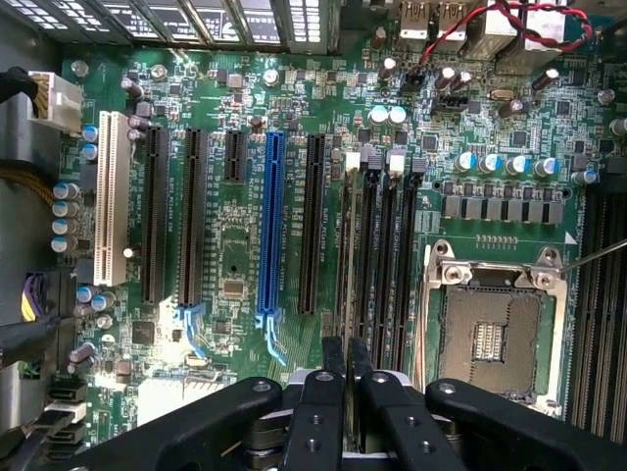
How far is the CPU socket at column 490, row 333 from me, looking through this camera, in inches?
Answer: 7.9
How far is the surface at column 314, row 242 from me, looking through this camera, in inches?
Answer: 7.7
How far is the surface at column 209, row 34 from me, looking through this camera, in inches?
Answer: 7.4
How far is the surface at column 66, row 324 from me, looking through this camera, in inches?
Answer: 7.6
How far is the surface at column 388, row 411 from me, looking through this camera, in inches?
Answer: 3.5
How far is the surface at column 543, row 383 from me, looking through this camera, in inches?
Answer: 7.9
I need to know: is the surface at column 473, row 123 over 10 inches from the camera?
Answer: No.
